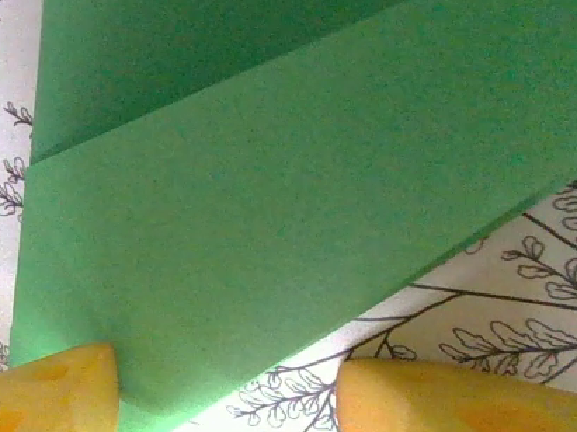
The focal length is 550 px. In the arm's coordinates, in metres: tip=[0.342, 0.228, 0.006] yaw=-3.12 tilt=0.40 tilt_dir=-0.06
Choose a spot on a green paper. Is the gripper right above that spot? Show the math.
Green paper: pixel (214, 233)
Spot straight below the gripper: (242, 368)
Error right in the image: about -0.003 m
Error up in the image: about 0.026 m
Image right, in the arm's axes = (cos(yaw), sin(yaw)) = (cos(-3.12), sin(-3.12)) = (-1.000, -0.022)
Image up, in the arm's axes = (-sin(yaw), cos(yaw)) = (0.022, -1.000)
Move = error right * image right + error up * image up = -0.003 * (-1.000, -0.022) + 0.026 * (0.022, -1.000) = (0.004, -0.026) m
Target = tip + move = (0.342, 0.228) + (0.004, -0.026) = (0.346, 0.202) m
Length of the move = sqrt(0.004^2 + (-0.026)^2) = 0.026 m
Lined up (within 0.02 m)? 0.026 >= 0.02, so no
